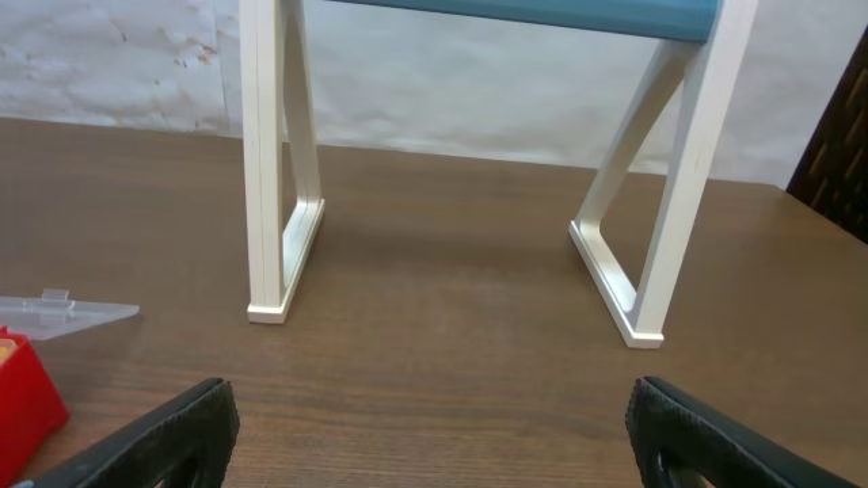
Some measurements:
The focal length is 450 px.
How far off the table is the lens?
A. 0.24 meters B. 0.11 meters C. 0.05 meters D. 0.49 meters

A.

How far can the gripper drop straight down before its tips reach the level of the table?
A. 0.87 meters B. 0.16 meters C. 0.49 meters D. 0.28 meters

B.

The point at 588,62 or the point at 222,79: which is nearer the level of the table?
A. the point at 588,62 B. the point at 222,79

B.

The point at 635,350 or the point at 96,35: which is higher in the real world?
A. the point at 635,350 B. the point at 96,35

B.

